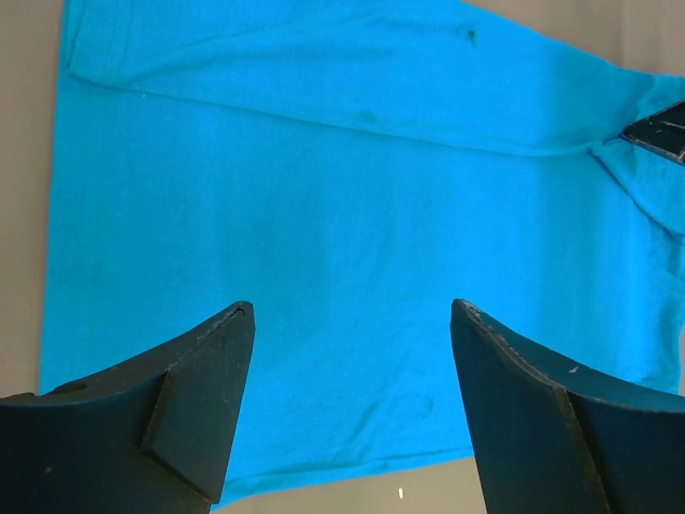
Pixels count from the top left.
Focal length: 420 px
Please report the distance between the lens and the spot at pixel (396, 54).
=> Roughly 11.3 in
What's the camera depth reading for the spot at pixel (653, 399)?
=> Roughly 2.5 in
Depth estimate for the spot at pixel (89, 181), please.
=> Roughly 8.1 in
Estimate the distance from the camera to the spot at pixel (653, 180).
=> Roughly 17.3 in
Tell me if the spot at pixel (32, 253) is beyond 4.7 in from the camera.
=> Yes
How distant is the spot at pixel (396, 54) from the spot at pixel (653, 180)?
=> Roughly 13.2 in
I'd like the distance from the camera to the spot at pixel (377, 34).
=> Roughly 11.0 in
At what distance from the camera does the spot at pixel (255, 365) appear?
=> Roughly 9.8 in
